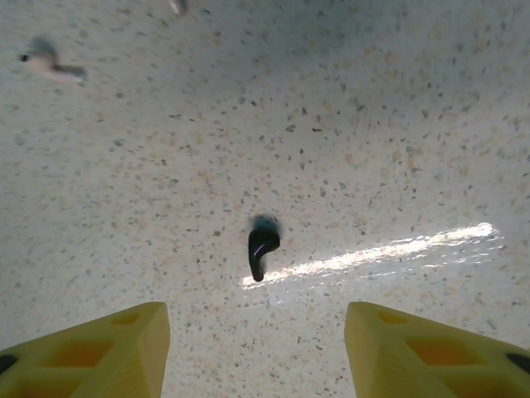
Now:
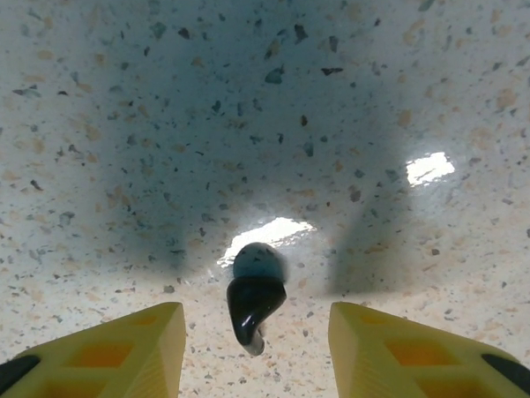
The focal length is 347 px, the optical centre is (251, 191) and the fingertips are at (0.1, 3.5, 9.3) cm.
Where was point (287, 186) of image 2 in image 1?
[289, 183]
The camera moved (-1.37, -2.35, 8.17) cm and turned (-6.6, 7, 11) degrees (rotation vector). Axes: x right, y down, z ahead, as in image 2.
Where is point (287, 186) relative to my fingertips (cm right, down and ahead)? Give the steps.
Same point in image 1: (289, 183)
Lens distortion: small
Corrected for the turn = (289, 183) rotated by (6.6, -7, -11) degrees = (241, 140)
Parallax in x = 241 − 287 = -46 px
Pixels from centre = 241 − 251 = -10 px
Depth = (focal length × move right − pixels from centre × move ahead) / parallax = (347 × (-1.37) − (-10) × 8.17) / (-46) = (-475.39 − (-81.7)) / (-46) = -393.69 / (-46) = 8.6 cm
Right of the camera = (x − centre x) × depth / focal length = (287 − 251) × 8.6 / 347 = 0.9 cm
Down from the camera = (y − centre y) × depth / focal length = (186 − 191) × 8.6 / 347 = -0.1 cm
Offset = (right, down, depth) − fingertips = (0.9, -0.1, 8.6) − (0.1, 3.5, 9.3) = (0.8, -3.6, -0.7) cm
Would the fingertips close on that exact spot? no
